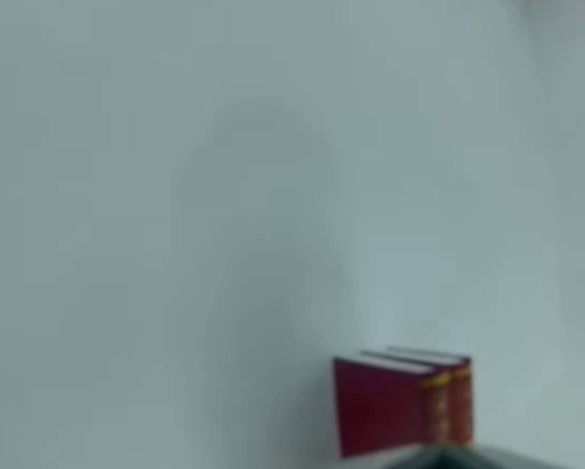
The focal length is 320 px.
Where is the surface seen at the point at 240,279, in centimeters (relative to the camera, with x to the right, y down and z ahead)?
(-6.2, 5.2, 40.5)

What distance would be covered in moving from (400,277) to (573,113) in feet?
3.343

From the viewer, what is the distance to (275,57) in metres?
0.473

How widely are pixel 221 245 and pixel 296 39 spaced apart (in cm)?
32.8

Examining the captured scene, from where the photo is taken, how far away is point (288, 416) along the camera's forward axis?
0.393 meters

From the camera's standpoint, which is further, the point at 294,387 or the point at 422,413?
the point at 294,387

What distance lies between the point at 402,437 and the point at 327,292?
21.6 centimetres

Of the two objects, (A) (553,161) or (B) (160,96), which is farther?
(A) (553,161)

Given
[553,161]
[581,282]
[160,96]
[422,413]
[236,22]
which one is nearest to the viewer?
[422,413]

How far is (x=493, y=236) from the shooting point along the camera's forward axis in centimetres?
66.1

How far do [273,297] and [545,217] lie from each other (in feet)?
2.987

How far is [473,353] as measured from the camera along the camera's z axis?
570 mm

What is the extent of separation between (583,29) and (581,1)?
0.156 meters

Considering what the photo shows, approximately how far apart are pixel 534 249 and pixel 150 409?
951 mm

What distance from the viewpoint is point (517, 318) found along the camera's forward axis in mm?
662

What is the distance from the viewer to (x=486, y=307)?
0.611 meters

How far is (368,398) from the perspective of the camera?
1.173ft

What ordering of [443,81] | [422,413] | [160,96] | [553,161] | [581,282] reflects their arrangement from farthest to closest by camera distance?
[553,161] → [581,282] → [443,81] → [160,96] → [422,413]

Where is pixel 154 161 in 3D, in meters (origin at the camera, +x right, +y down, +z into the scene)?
(-0.154, -0.080, 0.384)

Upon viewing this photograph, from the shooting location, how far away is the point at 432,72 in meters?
0.644

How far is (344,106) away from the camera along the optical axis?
519mm

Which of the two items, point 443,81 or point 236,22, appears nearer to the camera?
point 236,22

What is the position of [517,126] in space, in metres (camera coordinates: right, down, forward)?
(0.630, -0.356, 0.804)
